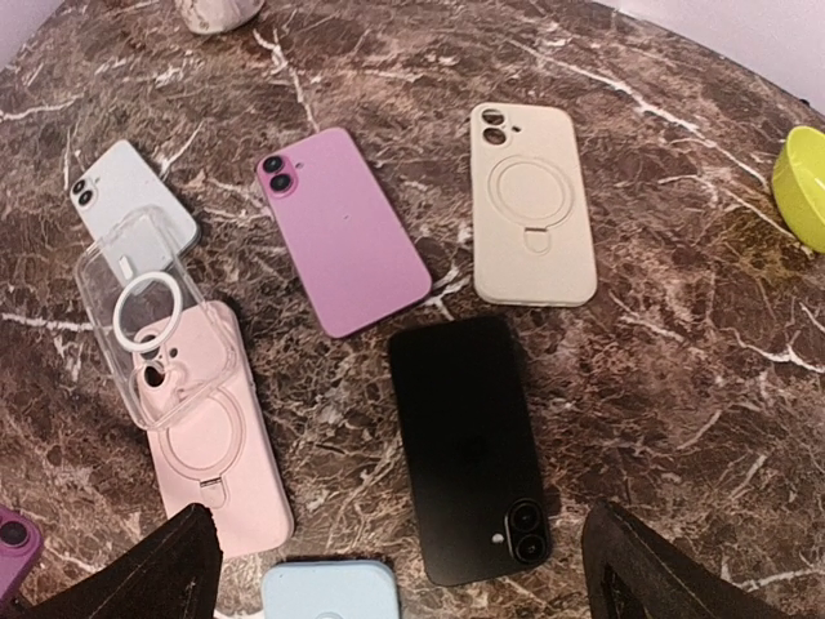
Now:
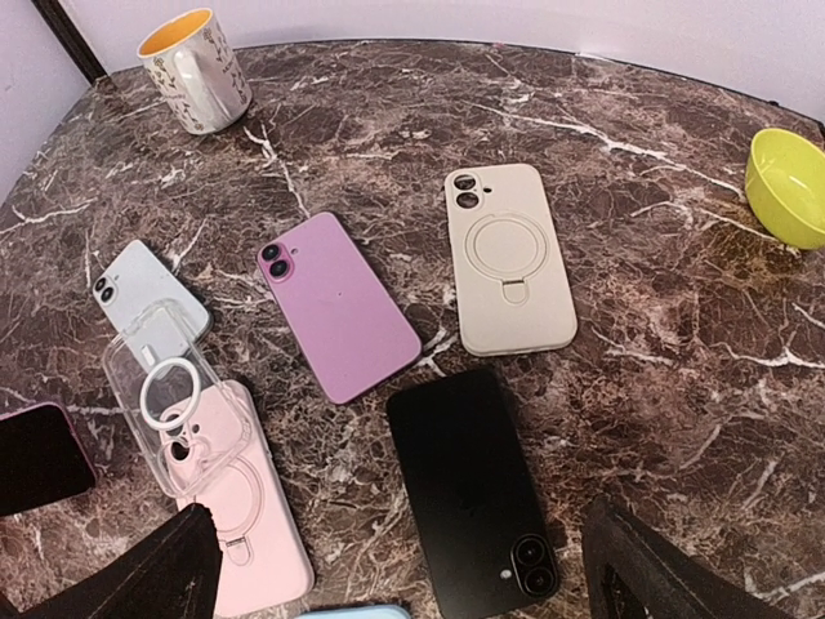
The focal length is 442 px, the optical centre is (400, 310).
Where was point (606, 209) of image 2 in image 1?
[634, 171]
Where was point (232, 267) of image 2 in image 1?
[227, 177]
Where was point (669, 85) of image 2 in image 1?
[707, 61]
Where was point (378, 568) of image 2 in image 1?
[363, 520]
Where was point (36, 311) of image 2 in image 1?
[7, 214]
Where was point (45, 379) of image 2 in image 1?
[11, 289]
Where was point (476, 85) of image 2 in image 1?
[510, 21]
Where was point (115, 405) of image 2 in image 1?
[85, 321]
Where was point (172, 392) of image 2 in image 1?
[149, 310]
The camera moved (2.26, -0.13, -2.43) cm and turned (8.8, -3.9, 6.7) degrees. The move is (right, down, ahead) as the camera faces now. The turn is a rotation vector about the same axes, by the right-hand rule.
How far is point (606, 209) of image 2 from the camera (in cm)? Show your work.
In image 1: (634, 171)
Lens distortion: too large to triangulate
Depth by eye ≈ 31.1 cm
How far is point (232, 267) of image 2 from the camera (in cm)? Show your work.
In image 1: (227, 177)
Lens distortion: too large to triangulate
Depth by eye ≈ 34.0 cm
